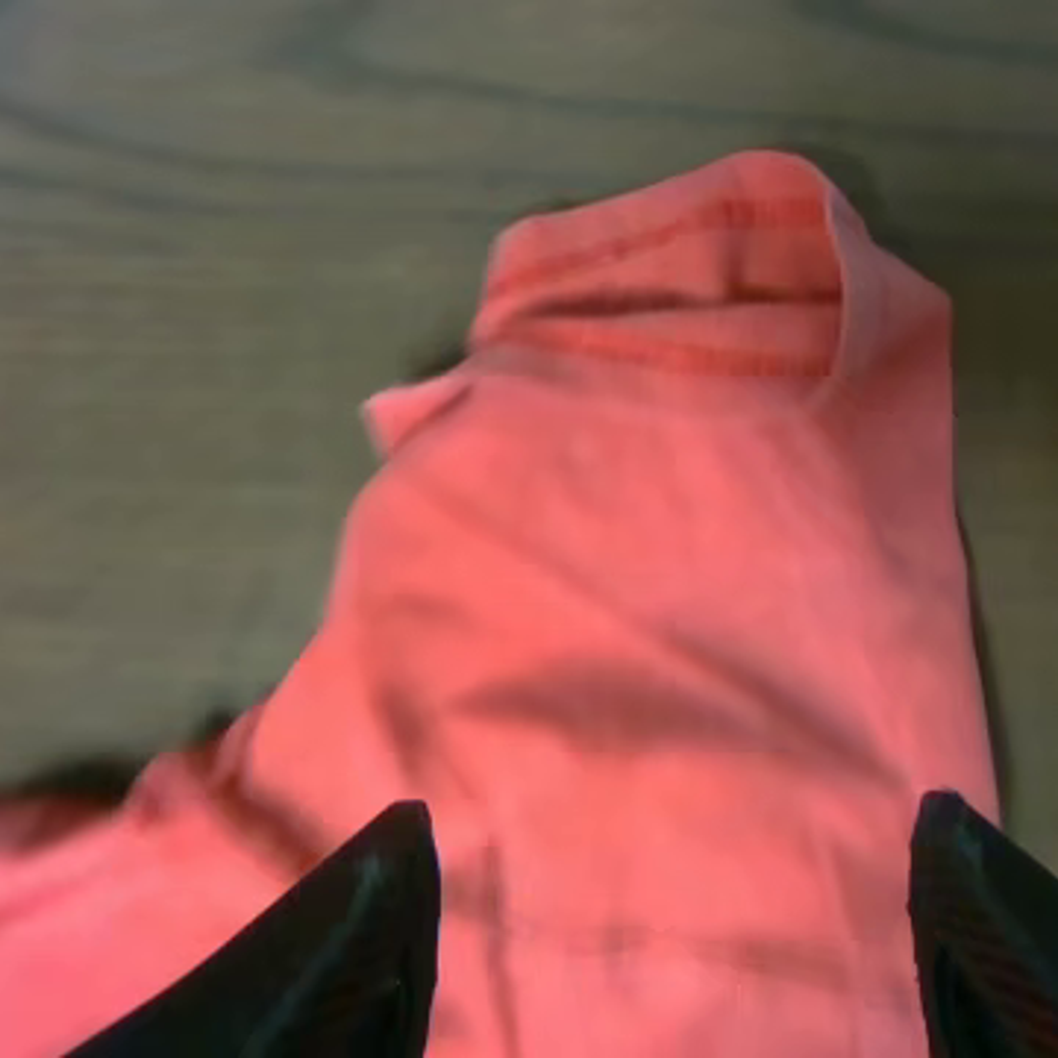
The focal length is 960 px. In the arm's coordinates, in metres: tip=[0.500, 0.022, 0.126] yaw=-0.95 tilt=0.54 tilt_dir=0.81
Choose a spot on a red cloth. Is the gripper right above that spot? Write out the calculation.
Red cloth: at (639, 659)
Where the gripper would land: (730, 730)
Offset right in the image ~ -0.021 m
Offset up in the image ~ 0.017 m
Image right, in the arm's axes = (cos(yaw), sin(yaw)) = (cos(-0.95), sin(-0.95)) = (0.582, -0.813)
Image up, in the arm's axes = (-sin(yaw), cos(yaw)) = (0.813, 0.582)
Move = offset right * image right + offset up * image up = -0.021 * (0.582, -0.813) + 0.017 * (0.813, 0.582) = (0.002, 0.027) m
Target = tip + move = (0.500, 0.022) + (0.002, 0.027) = (0.502, 0.049) m
Length of the move = sqrt(0.002**2 + 0.027**2) = 0.027 m
Lined up (within 0.02 m)? 0.027 >= 0.02, so no
